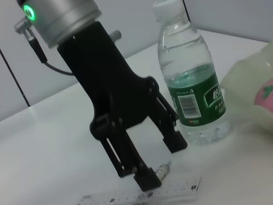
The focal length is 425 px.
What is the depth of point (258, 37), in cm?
74.7
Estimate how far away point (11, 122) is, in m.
0.835
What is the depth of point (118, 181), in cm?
51.7
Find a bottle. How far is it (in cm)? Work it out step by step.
Position in the image: (190, 82)
Endpoints: (164, 77), (212, 62)
Size in the image = sqrt((212 - 164)^2 + (77 - 62)^2) = 50 px
Physical size ≈ 5.8 cm
Depth = focal length * physical size / size in the image = 425 * 5.8 / 50 = 49.3 cm
